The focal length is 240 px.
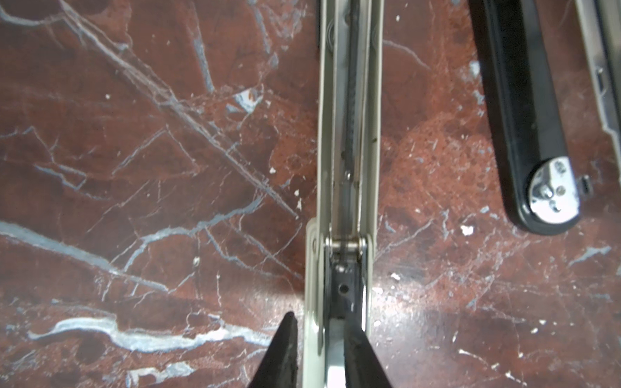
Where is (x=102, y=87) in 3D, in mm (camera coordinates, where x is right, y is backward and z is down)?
(-97, -115, -47)

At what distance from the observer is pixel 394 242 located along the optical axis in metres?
0.119

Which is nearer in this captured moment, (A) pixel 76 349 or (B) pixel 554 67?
(B) pixel 554 67

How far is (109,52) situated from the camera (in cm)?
11.3

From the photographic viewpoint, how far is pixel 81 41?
4.43 inches

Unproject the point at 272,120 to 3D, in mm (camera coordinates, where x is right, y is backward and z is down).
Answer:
(-18, -114, -33)

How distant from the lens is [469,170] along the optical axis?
0.374 ft

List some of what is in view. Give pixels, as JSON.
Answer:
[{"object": "beige stapler", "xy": [347, 127]}]

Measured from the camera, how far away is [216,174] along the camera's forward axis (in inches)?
4.64

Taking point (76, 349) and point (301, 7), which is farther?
point (76, 349)

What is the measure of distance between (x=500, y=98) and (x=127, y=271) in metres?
0.197

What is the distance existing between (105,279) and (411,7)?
195mm

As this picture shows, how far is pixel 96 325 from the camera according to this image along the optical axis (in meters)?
0.129

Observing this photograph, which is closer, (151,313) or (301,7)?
(301,7)

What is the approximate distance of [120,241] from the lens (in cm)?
12.4

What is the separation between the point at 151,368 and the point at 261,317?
2.59 inches

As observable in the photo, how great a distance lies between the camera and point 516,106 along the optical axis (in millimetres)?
103

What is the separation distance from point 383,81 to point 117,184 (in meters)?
0.138
